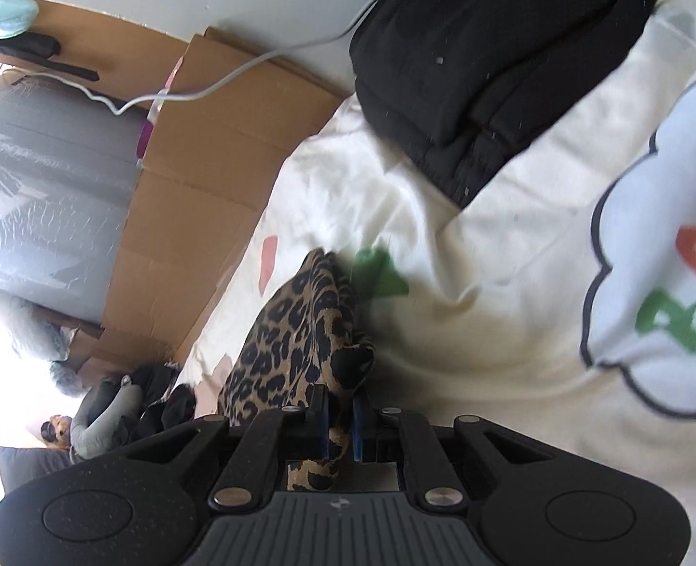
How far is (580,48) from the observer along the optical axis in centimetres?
13.6

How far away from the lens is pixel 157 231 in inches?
22.55

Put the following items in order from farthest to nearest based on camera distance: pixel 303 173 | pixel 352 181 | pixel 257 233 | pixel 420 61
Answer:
pixel 257 233
pixel 303 173
pixel 352 181
pixel 420 61

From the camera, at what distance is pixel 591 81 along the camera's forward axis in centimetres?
14.1

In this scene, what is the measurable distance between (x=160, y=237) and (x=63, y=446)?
75.2 cm

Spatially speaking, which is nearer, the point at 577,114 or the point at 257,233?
the point at 577,114

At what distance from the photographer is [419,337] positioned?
0.204m

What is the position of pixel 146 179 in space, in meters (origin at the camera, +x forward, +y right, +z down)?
(0.484, -0.314, -0.167)

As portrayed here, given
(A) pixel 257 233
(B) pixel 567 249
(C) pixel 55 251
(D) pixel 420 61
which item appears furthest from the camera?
(C) pixel 55 251

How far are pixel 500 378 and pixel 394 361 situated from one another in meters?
0.073

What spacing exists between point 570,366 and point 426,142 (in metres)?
0.170

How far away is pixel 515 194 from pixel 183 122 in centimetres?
43.1

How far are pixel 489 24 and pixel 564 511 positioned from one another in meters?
0.251

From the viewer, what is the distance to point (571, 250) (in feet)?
0.451

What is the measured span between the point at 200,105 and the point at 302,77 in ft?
0.453

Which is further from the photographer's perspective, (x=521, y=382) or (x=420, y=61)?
(x=420, y=61)

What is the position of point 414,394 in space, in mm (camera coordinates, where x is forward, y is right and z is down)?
(192, 38, 62)

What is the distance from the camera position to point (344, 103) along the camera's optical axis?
0.407 metres

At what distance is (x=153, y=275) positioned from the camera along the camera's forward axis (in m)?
0.657

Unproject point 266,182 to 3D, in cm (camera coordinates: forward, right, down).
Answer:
(52.7, -12.4, -15.5)

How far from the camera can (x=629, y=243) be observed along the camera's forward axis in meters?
0.115

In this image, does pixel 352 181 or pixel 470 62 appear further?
pixel 352 181

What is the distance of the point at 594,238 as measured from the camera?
0.129 metres
